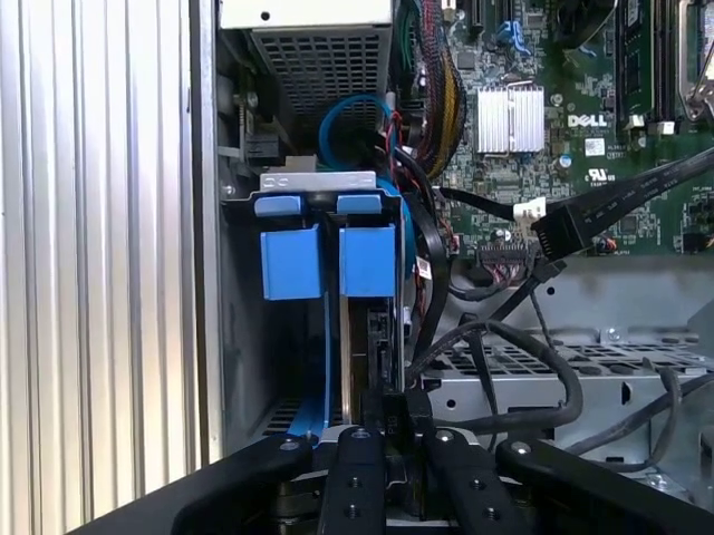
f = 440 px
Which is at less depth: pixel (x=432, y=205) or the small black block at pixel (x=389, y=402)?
the small black block at pixel (x=389, y=402)

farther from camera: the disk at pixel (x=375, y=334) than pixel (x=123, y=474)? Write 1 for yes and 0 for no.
0

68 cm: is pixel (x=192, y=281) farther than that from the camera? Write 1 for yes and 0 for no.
0

